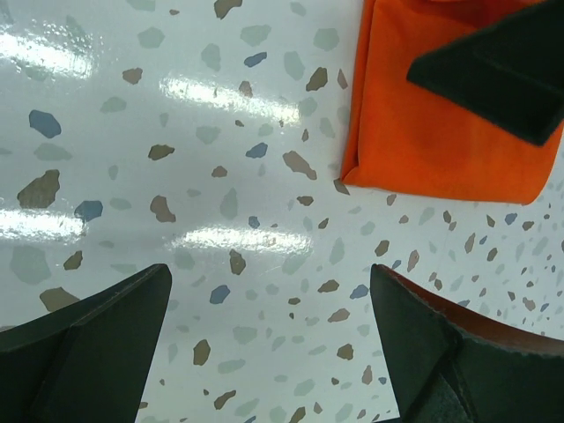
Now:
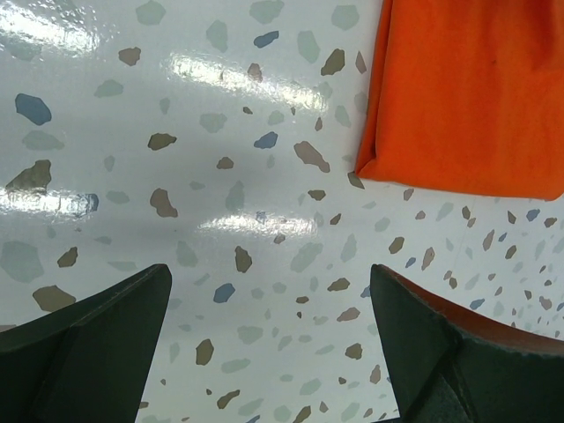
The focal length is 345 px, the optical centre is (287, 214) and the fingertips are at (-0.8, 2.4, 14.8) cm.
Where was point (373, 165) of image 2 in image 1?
[356, 172]
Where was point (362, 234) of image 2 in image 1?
[349, 238]
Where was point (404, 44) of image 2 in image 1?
[382, 62]
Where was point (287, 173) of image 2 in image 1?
[277, 180]
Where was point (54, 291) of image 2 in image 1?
[59, 292]
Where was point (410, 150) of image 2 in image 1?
[390, 158]
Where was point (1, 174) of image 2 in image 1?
[14, 182]
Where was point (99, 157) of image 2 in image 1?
[103, 166]
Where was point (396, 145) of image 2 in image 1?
[376, 154]
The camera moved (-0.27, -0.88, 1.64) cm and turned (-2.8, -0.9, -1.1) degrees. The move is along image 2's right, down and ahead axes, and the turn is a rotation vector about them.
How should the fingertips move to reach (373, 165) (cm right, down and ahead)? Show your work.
Match in image 1: (356, 172)
Lens distortion: small
Corrected for the turn = (356, 172) rotated by (2.8, 0.9, 1.1) degrees = (363, 156)
Parallax in x = 363 - 373 = -10 px
Pixels from centre = 363 - 287 = 76 px
Depth = (focal length * move right - pixels from centre * move ahead) / parallax = (345 * (-0.27) - 76 * 1.64) / (-10) = (-93.15 - 124.64) / (-10) = -217.79 / (-10) = 21.8 cm
Right of the camera = (x - centre x) * depth / focal length = (373 - 287) * 21.8 / 345 = 5.4 cm
Down from the camera = (y - centre y) * depth / focal length = (165 - 214) * 21.8 / 345 = -3.1 cm
Offset = (right, down, depth) - fingertips = (5.4, -3.1, 21.8) - (-0.8, 2.4, 14.8) = (6.2, -5.5, 7.0) cm
Is that point where the fingertips would close? no
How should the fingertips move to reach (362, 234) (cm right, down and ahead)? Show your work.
Match in image 1: (349, 238)
Lens distortion: small
Corrected for the turn = (349, 238) rotated by (2.8, 0.9, 1.1) degrees = (354, 222)
Parallax in y = 222 - 234 = -12 px
Pixels from centre = 222 - 214 = 8 px
Depth = (focal length * move down - pixels from centre * move ahead) / parallax = (345 * (-0.88) - 8 * 1.64) / (-12) = (-303.6 - 13.12) / (-12) = -316.72 / (-12) = 26.4 cm
Right of the camera = (x - centre x) * depth / focal length = (362 - 287) * 26.4 / 345 = 5.7 cm
Down from the camera = (y - centre y) * depth / focal length = (234 - 214) * 26.4 / 345 = 1.5 cm
Offset = (right, down, depth) - fingertips = (5.7, 1.5, 26.4) - (-0.8, 2.4, 14.8) = (6.5, -0.9, 11.6) cm
Is that point where the fingertips would close? no
